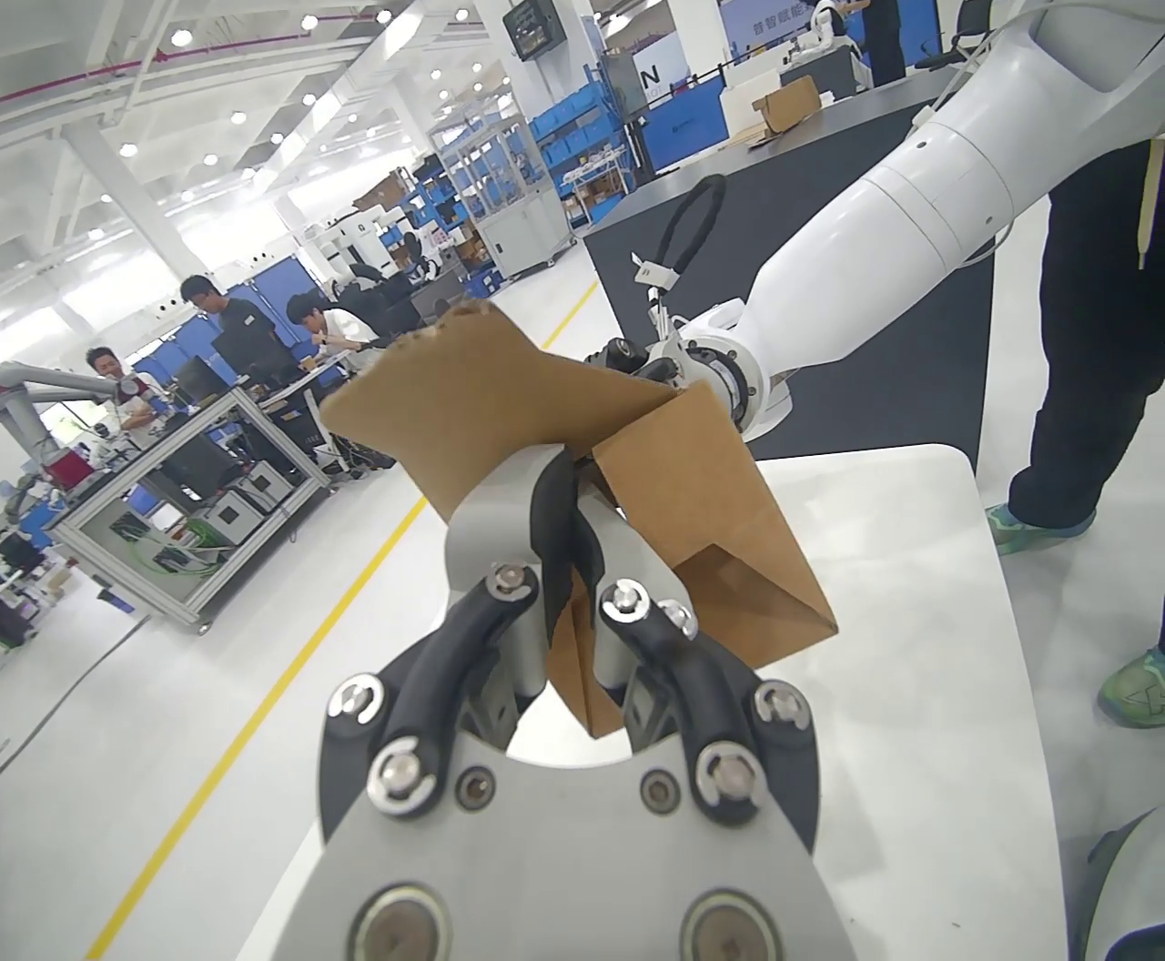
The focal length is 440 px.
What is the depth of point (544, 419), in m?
0.114
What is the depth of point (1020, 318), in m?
1.430
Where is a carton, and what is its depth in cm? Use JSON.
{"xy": [710, 510], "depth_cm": 11.5}
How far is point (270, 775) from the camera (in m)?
1.416
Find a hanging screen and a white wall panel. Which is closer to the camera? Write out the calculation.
Hanging screen: at (530, 22), depth: about 467.1 cm
White wall panel: at (658, 85), depth: about 542.6 cm
Comparison: 467.1 < 542.6
Closer to the camera: hanging screen
